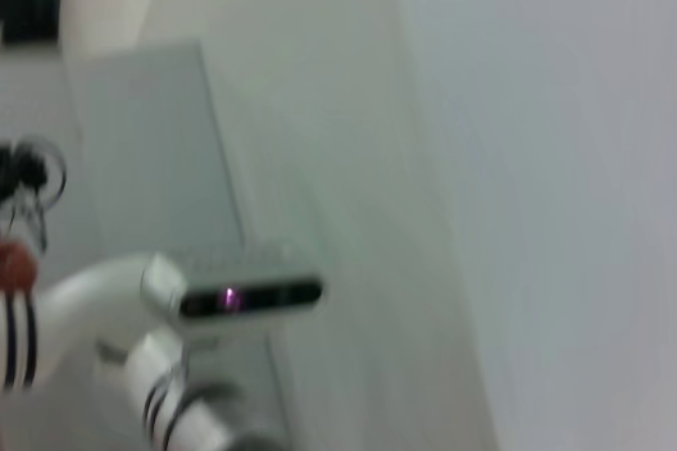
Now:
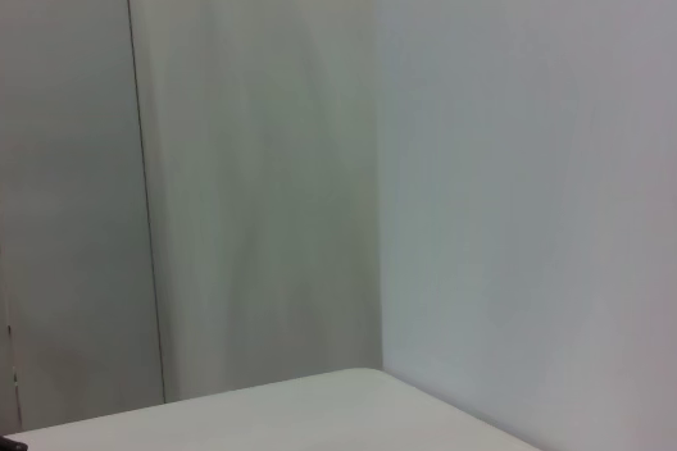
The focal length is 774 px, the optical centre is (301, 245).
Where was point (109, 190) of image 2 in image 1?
[247, 366]
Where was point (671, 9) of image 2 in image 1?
out of view
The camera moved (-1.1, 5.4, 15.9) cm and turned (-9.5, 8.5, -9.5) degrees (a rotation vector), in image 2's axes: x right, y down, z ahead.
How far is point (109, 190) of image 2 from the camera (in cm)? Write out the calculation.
Same point in image 1: (247, 366)
Lens distortion: small
Without the rotation = (247, 366) rotated by (9.5, -8.5, 9.5) degrees = (122, 218)
Disparity in y = 218 − 190 = 28 px
Pixels from centre = 218 − 245 = -27 px
Depth = (focal length × move down − pixels from centre × move ahead) / disparity = (774 × 5.4 − (-27) × 15.9) / 28 = (4179.6 − (-429.3)) / 28 = 4608.9 / 28 = 164.6 cm
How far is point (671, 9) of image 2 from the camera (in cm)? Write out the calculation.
Same point in image 1: out of view, so can't triangulate
Estimated depth ≈ 48.1 cm
